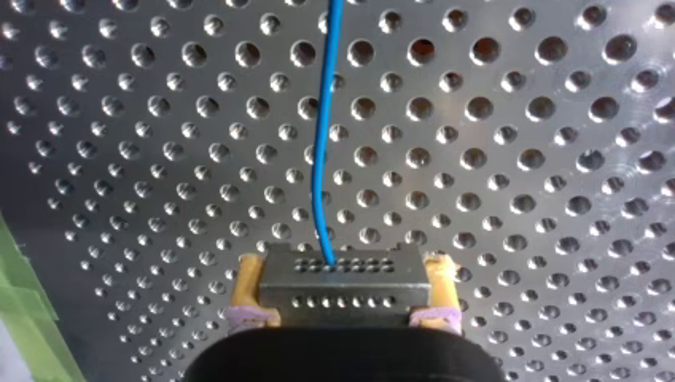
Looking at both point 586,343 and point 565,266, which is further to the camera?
point 586,343

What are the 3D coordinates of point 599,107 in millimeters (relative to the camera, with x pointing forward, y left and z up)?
(162, -87, 33)

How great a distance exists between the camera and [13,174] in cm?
22.1

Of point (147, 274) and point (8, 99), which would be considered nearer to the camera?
point (8, 99)

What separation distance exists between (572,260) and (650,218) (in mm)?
32

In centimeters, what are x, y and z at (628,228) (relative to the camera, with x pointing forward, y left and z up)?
(18.6, -11.1, -0.9)

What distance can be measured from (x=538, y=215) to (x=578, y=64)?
0.199ft

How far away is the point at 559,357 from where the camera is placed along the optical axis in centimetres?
23.7

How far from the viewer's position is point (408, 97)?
0.168 m

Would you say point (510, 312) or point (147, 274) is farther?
point (147, 274)

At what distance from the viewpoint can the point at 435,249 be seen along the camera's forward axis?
0.207 m

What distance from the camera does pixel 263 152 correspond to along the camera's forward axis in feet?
0.637

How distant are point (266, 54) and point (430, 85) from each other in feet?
0.190

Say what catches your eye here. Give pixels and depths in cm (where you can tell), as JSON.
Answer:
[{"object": "connector", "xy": [341, 279]}, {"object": "cable", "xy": [322, 159]}, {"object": "bench", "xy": [516, 159], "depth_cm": 17.6}]

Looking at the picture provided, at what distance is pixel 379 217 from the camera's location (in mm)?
201

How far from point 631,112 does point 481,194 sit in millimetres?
56

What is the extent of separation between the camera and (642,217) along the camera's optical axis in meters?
0.182

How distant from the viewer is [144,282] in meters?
0.256
